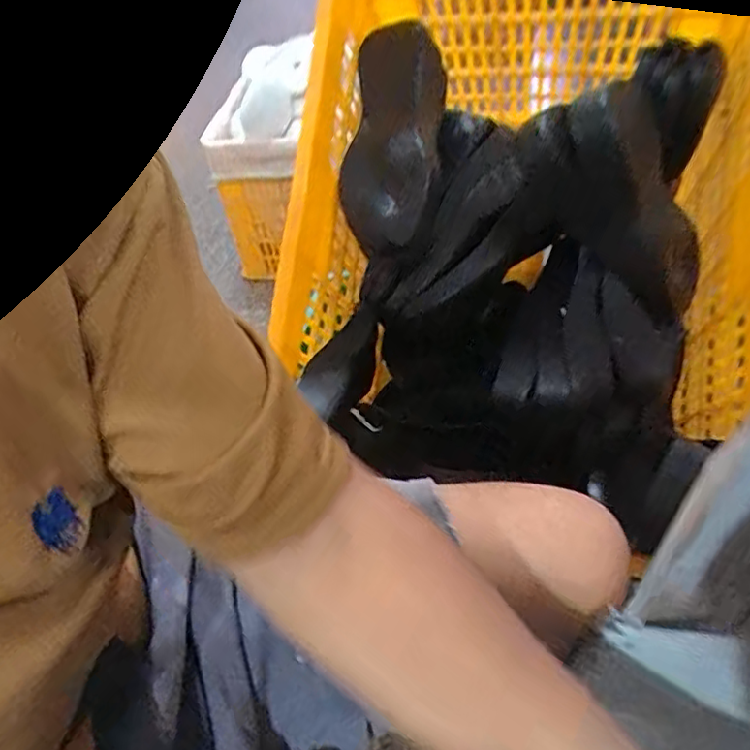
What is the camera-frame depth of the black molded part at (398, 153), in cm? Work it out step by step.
Edges: (403, 20), (383, 253)
Physical size across the view ≈ 26.7 cm
Size in pixels = sqrt((403 - 383)^2 + (253 - 20)^2) = 234 px
Focal length ≈ 630 px
Depth = focal length * physical size / size in pixels = 630 * 26.7 / 234 = 71.9 cm
